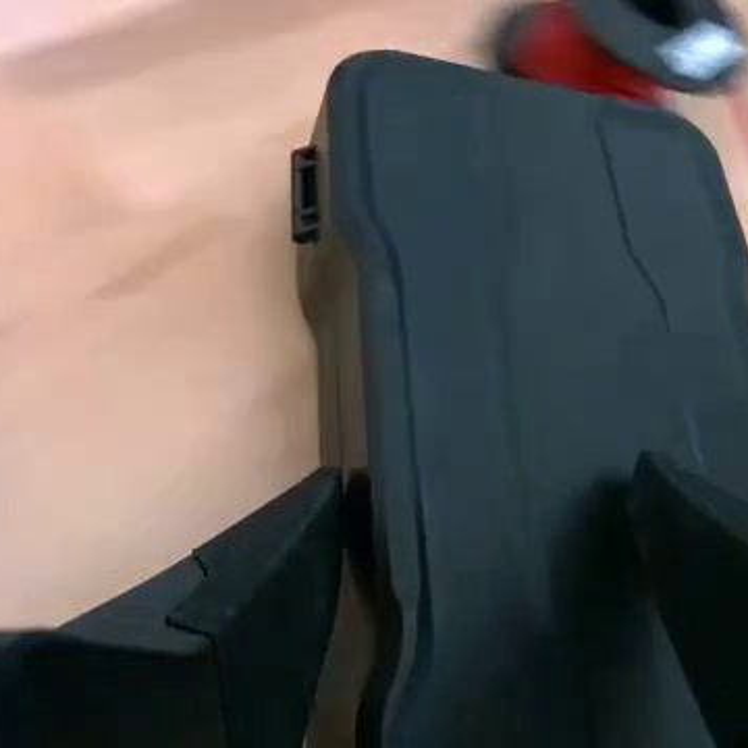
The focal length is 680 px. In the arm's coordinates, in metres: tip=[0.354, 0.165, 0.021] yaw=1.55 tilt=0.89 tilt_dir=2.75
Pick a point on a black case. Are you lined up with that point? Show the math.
Black case: pixel (526, 262)
Where the gripper would land if it went straight down: (485, 497)
Gap right in the picture ≈ 0.001 m
Gap up in the picture ≈ 0.037 m
Picture right, in the arm's axes = (cos(yaw), sin(yaw)) = (cos(1.55), sin(1.55)) = (0.021, 1.000)
Picture up, in the arm's axes = (-sin(yaw), cos(yaw)) = (-1.000, 0.021)
Move = gap right × picture right + gap up × picture up = 0.001 × (0.021, 1.000) + 0.037 × (-1.000, 0.021) = (-0.037, 0.002) m
New position = tip + move = (0.354, 0.165) + (-0.037, 0.002) = (0.317, 0.167) m
Distance to move = √((-0.037)² + 0.002²) = 0.037 m
Lined up (within 0.02 m)? 0.037 ≥ 0.02, so no
